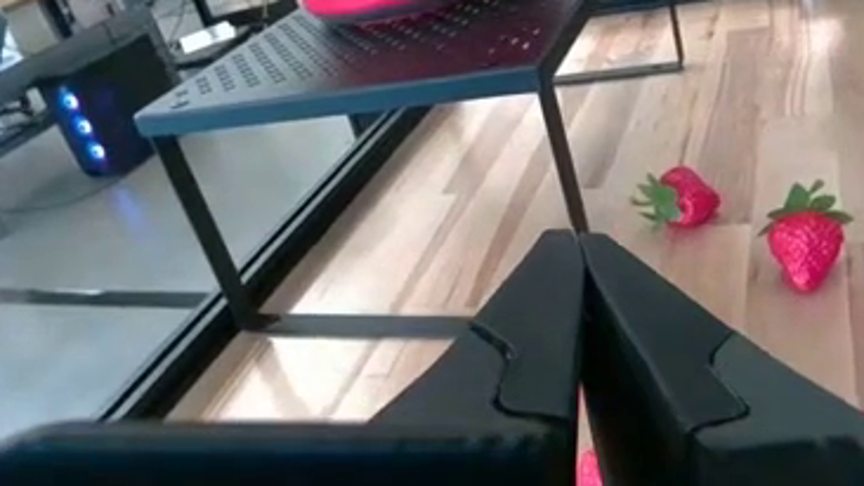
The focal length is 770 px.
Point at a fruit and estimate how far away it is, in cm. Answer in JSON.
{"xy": [806, 237], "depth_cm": 35.1}
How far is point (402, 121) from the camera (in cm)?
65.0
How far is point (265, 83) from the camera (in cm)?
37.8
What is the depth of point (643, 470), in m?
0.073
